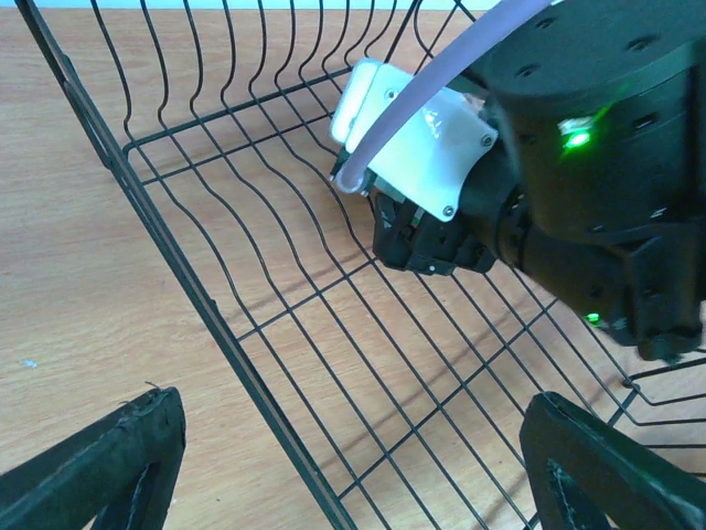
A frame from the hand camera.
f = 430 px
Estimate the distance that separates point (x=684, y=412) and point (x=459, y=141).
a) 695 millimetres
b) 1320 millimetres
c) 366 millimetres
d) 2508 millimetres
c
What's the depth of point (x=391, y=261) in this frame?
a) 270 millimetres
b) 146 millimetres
a
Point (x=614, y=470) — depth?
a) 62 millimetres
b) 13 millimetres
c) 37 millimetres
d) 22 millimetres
a
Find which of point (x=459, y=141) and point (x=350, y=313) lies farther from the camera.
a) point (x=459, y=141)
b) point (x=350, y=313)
b
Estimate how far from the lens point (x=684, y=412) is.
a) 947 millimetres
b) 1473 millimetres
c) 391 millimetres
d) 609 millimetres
c
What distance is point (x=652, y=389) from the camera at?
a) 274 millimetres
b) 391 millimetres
b
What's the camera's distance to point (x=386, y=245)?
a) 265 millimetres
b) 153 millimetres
a
